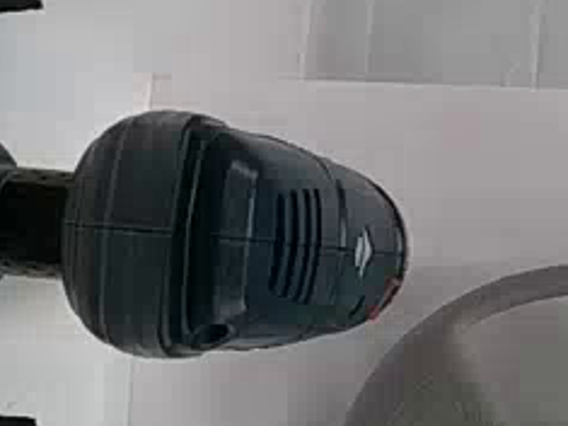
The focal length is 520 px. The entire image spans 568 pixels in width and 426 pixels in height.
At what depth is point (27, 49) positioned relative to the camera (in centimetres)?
25.3

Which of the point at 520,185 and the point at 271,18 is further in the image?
the point at 271,18

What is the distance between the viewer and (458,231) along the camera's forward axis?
13.09 inches

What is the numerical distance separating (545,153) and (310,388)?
21.5cm

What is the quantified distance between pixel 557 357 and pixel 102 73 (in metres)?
0.328

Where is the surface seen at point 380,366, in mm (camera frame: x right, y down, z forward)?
(52, 82, 278)

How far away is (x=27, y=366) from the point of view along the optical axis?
28.0 cm

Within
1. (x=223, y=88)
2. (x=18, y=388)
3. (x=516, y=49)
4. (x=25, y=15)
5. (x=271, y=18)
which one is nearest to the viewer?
(x=25, y=15)

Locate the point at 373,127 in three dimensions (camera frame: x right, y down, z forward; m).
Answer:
(0.059, -0.057, 0.343)

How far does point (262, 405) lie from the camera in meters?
0.359

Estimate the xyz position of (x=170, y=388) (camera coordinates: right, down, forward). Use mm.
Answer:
(-80, 124, 371)

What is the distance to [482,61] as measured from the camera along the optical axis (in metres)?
0.883

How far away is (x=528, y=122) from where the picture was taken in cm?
32.4

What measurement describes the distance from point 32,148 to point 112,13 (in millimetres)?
111

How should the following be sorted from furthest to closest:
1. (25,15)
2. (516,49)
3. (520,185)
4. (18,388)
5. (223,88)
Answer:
1. (516,49)
2. (223,88)
3. (520,185)
4. (18,388)
5. (25,15)

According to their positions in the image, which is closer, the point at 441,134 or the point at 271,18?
the point at 441,134

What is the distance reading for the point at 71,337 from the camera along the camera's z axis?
31.4 cm

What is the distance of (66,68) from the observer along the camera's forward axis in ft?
0.924

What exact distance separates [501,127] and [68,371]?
0.307 metres

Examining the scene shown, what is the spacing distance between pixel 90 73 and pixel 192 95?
0.079 m

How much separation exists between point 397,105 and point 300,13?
0.621 metres

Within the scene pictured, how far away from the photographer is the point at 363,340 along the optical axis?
345 millimetres
